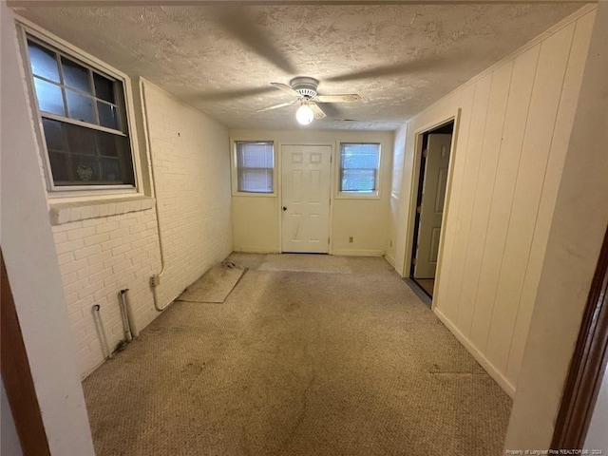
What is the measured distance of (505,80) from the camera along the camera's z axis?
1.67 m

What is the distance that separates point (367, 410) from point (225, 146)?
3.95m

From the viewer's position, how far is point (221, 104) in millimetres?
2811

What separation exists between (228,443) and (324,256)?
328 cm

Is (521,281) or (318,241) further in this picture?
(318,241)

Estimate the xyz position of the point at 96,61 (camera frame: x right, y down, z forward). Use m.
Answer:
(-1.49, -1.20, 1.77)

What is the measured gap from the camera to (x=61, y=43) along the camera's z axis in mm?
1537

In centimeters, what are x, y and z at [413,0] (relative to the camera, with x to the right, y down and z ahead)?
(31, -65, 71)

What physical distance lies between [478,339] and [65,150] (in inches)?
128

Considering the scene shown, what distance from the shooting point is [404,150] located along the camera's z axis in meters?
3.59

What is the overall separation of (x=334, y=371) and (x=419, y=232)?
226cm

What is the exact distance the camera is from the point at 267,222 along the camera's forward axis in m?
4.52

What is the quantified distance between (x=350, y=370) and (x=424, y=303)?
142cm

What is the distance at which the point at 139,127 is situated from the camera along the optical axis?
2207 millimetres

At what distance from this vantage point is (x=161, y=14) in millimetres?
1267

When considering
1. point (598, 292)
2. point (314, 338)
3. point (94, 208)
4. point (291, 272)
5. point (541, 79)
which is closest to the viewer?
point (598, 292)

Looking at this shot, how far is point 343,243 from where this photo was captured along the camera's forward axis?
14.8 feet

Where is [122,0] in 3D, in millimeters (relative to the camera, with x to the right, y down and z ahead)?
(-528, -661, 718)

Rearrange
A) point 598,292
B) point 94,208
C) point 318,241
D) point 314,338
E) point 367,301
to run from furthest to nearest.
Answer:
point 318,241
point 367,301
point 314,338
point 94,208
point 598,292

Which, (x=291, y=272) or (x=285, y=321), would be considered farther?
(x=291, y=272)

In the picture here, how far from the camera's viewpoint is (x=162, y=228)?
8.10ft

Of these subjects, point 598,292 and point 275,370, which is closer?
point 598,292

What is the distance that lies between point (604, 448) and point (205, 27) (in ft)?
7.50
